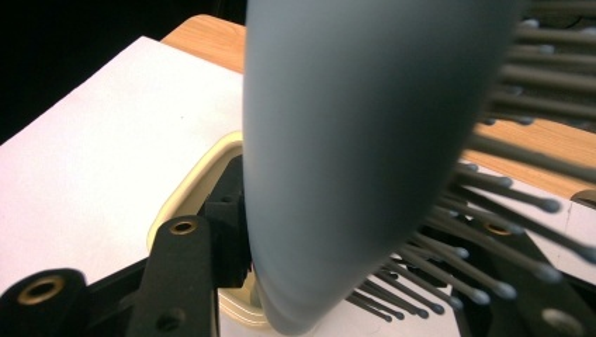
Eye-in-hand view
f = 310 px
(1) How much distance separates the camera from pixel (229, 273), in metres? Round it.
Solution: Approximately 0.08 m.
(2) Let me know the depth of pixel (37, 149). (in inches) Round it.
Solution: Looks like 13 in.
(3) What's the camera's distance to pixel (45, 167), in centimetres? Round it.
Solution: 32 cm.
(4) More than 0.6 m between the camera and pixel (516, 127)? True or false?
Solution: False
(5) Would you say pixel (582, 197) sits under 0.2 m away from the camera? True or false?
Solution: False
